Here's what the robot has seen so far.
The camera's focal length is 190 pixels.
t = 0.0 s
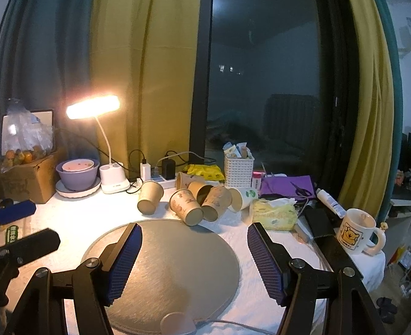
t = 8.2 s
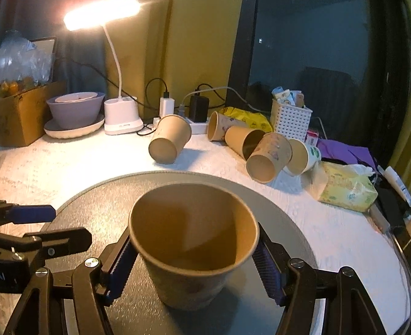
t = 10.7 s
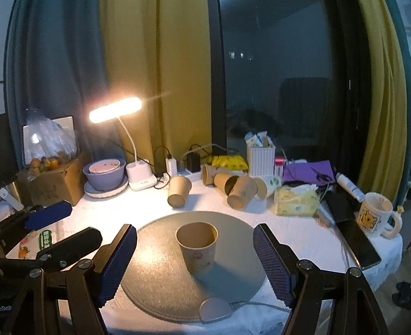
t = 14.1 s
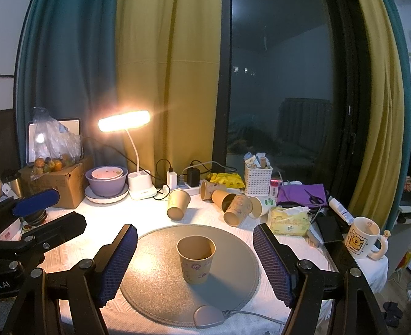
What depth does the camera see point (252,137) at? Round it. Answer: approx. 87cm
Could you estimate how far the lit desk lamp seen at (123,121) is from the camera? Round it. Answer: approx. 50cm
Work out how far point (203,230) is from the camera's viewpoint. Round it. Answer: approx. 51cm
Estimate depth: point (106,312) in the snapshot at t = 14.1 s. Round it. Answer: approx. 23cm
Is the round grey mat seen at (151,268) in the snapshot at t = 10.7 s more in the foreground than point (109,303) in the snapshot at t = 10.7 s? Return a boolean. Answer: false
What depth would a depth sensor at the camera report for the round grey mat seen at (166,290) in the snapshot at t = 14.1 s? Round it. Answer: approx. 31cm
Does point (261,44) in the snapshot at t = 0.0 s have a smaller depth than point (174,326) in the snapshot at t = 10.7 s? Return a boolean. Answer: false
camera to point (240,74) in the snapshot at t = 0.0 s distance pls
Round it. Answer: approx. 76cm
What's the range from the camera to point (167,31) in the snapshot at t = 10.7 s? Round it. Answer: approx. 50cm
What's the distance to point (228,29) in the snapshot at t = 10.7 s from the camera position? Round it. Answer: approx. 65cm
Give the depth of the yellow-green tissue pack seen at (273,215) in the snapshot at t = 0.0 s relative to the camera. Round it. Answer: approx. 44cm
